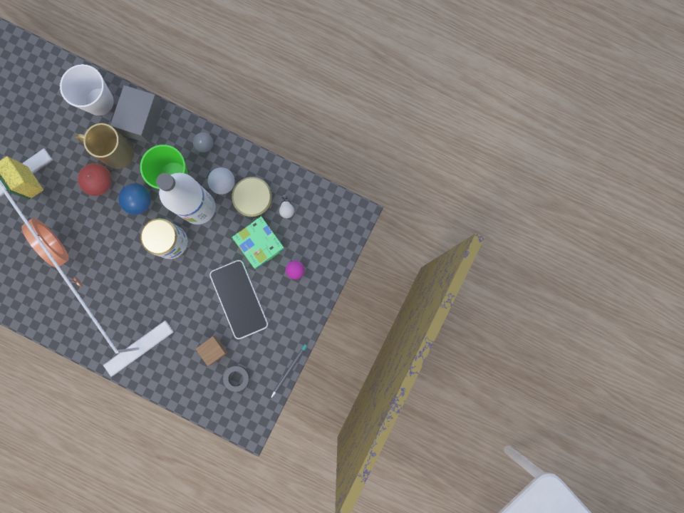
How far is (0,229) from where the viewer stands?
62.80 inches

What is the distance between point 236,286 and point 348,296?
895 millimetres

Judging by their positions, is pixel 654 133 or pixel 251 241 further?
pixel 654 133

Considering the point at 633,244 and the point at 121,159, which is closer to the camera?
the point at 121,159

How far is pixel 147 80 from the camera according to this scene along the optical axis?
98.17 inches

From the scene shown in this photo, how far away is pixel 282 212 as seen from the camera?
5.151ft

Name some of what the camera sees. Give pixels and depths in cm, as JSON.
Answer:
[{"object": "box", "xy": [137, 114], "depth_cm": 153.9}, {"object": "ball", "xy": [203, 142], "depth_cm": 156.8}]

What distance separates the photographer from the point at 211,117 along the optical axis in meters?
2.48

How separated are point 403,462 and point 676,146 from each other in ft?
4.55

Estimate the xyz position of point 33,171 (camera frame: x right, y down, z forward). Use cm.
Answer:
(-66.5, -18.4, 159.5)

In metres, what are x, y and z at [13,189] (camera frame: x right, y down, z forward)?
(-0.650, -0.133, 1.461)

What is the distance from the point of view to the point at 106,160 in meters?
1.52

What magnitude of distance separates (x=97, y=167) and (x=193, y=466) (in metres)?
1.20

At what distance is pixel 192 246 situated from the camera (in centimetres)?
159.2

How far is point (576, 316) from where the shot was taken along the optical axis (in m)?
2.43

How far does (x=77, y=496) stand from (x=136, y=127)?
1406 mm

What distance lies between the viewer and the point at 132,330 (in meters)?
1.58

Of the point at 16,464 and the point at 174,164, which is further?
the point at 16,464
